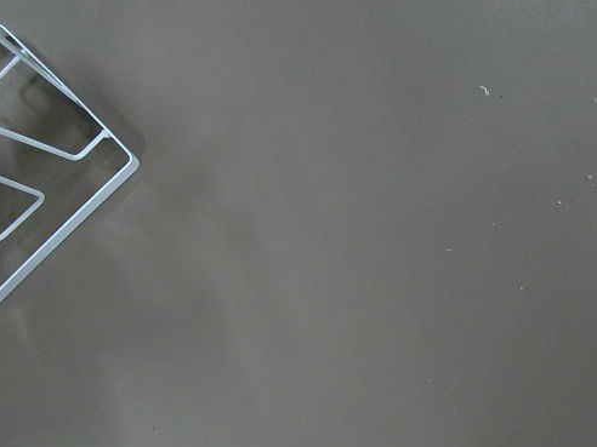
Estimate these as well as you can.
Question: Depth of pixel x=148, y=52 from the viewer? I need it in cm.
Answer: 37.7

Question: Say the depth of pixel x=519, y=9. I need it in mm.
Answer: 373

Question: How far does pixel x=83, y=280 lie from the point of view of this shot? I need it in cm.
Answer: 35.9

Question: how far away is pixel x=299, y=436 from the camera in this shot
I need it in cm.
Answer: 34.3

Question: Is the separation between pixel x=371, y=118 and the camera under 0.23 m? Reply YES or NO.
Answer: NO

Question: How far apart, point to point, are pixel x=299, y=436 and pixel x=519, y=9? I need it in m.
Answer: 0.308

